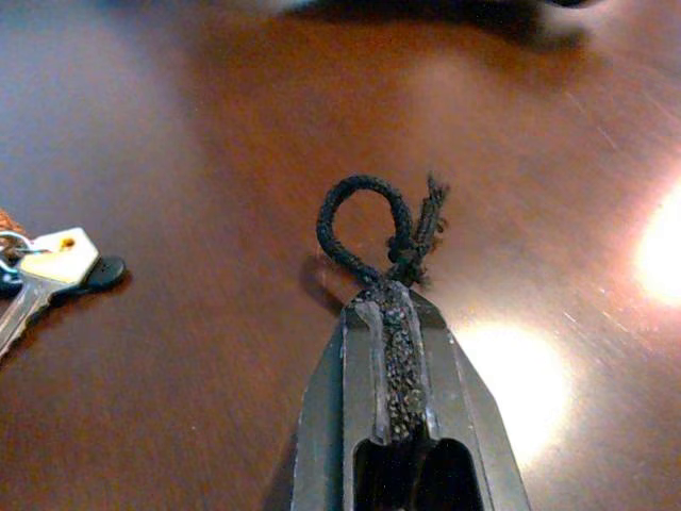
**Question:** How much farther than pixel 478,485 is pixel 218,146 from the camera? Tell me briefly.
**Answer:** Close to 11.5 centimeters.

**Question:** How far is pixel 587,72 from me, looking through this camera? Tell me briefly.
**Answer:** It's 21.6 centimeters away.

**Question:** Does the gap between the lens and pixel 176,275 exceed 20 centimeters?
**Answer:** No.

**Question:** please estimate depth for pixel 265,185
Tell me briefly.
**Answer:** Pixel 265,185 sits about 16.0 centimeters away.

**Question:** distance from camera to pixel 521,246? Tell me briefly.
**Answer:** The camera is 13.9 centimeters from pixel 521,246.

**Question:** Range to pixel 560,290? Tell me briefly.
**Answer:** I'd estimate 12.7 centimeters.

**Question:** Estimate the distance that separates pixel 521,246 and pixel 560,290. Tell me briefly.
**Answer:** ~1.9 centimeters

